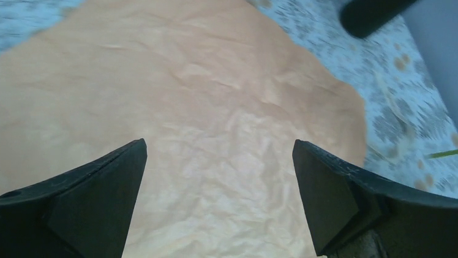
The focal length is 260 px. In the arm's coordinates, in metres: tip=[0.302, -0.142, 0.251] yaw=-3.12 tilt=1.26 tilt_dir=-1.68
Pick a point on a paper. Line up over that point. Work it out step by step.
Paper: pixel (165, 66)
Going straight down, the gripper lands at: (156, 183)
Error right in the picture ≈ -0.002 m
Error up in the picture ≈ 0.177 m
Picture right, in the arm's axes = (cos(yaw), sin(yaw)) = (cos(-3.12), sin(-3.12)) = (-1.000, -0.022)
Picture up, in the arm's axes = (-sin(yaw), cos(yaw)) = (0.022, -1.000)
Move = error right × picture right + error up × picture up = -0.002 × (-1.000, -0.022) + 0.177 × (0.022, -1.000) = (0.006, -0.177) m
Target = tip + move = (0.302, -0.142) + (0.006, -0.177) = (0.308, -0.319) m
Length of the move = √(0.006² + (-0.177)²) = 0.177 m
Already lined up (within 0.02 m)? 0.177 ≥ 0.02, so no
